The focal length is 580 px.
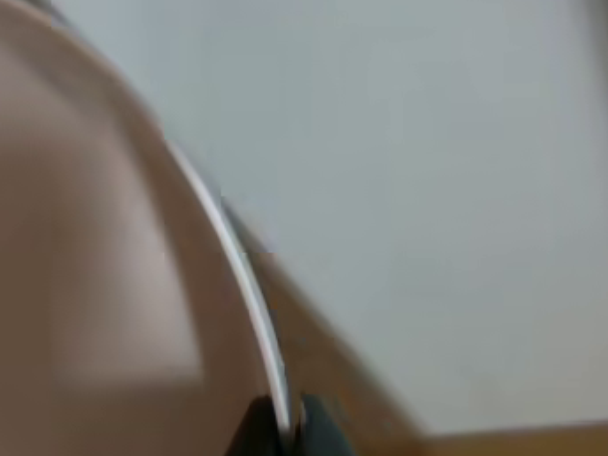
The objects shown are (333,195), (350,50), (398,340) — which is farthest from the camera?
(398,340)

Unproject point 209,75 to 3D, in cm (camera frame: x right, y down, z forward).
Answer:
(-8.0, -12.8, 47.8)

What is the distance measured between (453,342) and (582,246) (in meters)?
0.211

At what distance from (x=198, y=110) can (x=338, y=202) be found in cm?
16.0

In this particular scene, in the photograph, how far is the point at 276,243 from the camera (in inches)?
24.63

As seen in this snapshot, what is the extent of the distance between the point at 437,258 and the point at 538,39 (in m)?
0.251

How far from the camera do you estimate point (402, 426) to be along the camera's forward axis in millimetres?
805

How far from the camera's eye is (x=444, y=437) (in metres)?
0.890

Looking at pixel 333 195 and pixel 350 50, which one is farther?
pixel 333 195

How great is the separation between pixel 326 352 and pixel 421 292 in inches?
5.23

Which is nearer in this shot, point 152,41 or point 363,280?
point 152,41

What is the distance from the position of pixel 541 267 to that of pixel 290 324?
26.4 cm

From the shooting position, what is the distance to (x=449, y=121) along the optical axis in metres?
0.475

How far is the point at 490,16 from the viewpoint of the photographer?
405mm

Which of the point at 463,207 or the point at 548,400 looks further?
the point at 548,400

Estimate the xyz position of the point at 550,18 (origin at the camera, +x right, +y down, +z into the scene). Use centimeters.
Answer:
(16.8, -14.3, 40.1)

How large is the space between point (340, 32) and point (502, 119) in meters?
0.148

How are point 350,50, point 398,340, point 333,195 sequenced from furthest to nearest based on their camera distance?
point 398,340, point 333,195, point 350,50

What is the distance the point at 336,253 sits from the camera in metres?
0.621

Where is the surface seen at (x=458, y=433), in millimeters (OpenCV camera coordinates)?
(233, 312, 880)

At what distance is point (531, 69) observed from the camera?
431 millimetres

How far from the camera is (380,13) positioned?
0.415 metres

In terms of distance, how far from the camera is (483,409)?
818mm
